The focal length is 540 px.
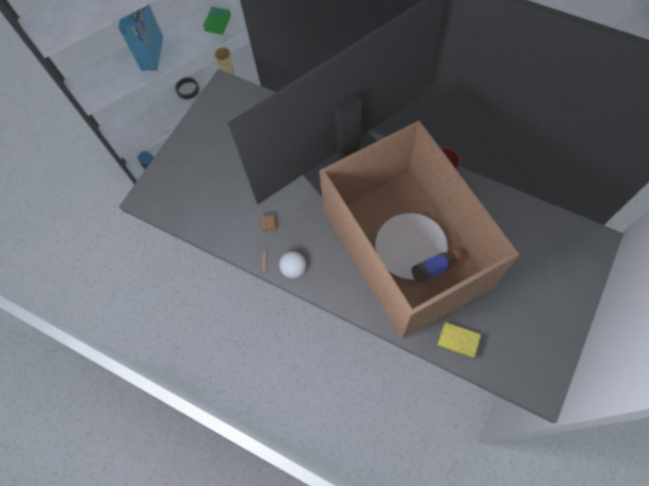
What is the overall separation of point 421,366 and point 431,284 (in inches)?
31.48

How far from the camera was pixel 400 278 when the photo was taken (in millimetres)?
1324

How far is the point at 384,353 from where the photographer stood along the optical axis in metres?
2.04

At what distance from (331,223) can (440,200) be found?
280 millimetres

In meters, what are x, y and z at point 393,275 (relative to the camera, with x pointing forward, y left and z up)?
(1.327, -0.171, -0.081)

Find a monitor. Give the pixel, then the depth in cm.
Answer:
[335,100], 118.0 cm

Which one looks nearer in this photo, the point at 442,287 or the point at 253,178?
the point at 253,178

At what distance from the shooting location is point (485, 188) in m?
1.41

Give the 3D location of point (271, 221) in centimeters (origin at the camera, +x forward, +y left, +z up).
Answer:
(136.7, 13.3, 5.5)

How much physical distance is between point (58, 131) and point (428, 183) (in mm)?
1931

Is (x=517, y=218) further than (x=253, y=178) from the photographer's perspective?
Yes

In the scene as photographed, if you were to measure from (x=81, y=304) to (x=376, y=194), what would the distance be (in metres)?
1.40

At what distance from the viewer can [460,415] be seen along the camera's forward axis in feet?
6.38

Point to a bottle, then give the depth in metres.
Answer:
[435, 266], 1.247 metres

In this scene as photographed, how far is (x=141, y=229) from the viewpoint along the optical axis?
2.29 m

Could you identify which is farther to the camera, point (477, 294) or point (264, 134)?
point (477, 294)

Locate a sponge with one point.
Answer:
(459,340)

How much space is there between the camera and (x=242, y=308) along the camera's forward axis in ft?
7.02

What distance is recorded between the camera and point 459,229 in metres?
1.30

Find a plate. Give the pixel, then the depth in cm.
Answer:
(409, 243), 135.3 cm

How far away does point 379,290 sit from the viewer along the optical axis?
1229 millimetres
